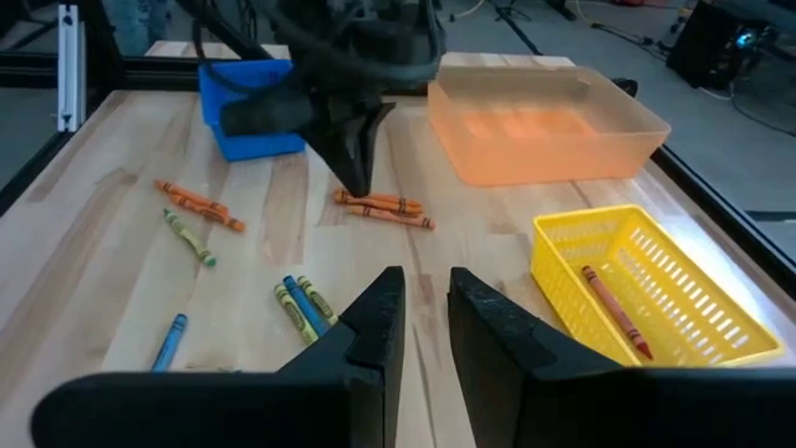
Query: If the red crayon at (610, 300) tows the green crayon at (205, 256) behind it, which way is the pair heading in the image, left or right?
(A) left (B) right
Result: B
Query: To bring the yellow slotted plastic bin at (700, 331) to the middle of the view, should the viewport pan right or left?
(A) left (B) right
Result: B
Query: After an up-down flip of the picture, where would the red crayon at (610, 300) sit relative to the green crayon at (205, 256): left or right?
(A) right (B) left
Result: A
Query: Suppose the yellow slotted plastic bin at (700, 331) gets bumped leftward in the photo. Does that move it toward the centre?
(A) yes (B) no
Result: A
